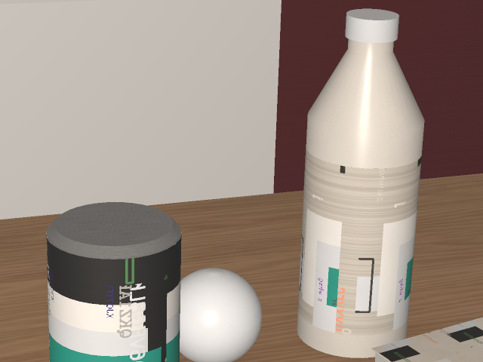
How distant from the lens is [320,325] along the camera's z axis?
76.1cm

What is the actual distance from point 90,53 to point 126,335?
978 mm

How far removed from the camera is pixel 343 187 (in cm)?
72.5

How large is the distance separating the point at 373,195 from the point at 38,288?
24.6 cm

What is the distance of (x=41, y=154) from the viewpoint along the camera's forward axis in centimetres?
157.4

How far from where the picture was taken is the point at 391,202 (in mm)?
729

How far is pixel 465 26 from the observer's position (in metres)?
3.380

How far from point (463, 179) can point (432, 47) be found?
2354 millimetres

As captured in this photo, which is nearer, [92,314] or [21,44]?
[92,314]

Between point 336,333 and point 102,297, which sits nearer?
point 102,297

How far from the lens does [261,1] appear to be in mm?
1604

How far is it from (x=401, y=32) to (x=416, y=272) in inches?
98.48

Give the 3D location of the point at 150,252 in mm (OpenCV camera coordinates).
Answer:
(-43, 34, 602)

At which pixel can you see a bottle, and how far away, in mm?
(360,197), 725 mm

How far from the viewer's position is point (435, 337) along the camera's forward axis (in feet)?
2.504

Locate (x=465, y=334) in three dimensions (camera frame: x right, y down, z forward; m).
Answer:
(0.135, 0.093, 0.768)

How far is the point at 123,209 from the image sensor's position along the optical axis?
0.643 metres
